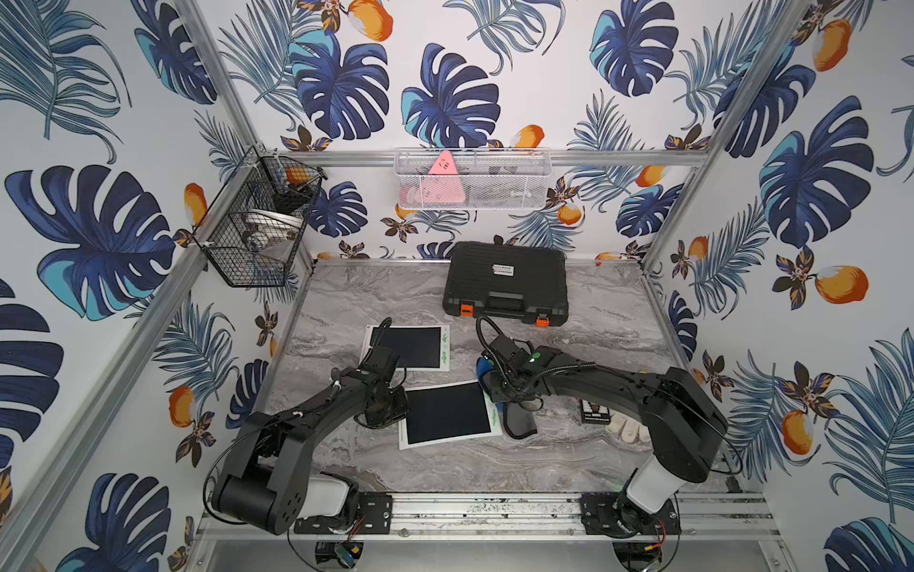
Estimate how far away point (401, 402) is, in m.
0.81
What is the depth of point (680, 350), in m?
1.08
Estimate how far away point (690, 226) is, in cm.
109.1
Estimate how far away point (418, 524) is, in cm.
75.1
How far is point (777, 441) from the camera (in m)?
0.75
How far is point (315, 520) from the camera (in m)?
0.74
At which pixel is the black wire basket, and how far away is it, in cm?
(253, 236), 84.7 cm
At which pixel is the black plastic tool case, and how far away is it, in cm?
(495, 280), 110.9 cm
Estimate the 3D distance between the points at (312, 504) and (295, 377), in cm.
49.4
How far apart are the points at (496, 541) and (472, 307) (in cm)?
57.3
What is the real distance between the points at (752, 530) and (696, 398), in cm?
51.7
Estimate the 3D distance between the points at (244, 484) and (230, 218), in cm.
59.7
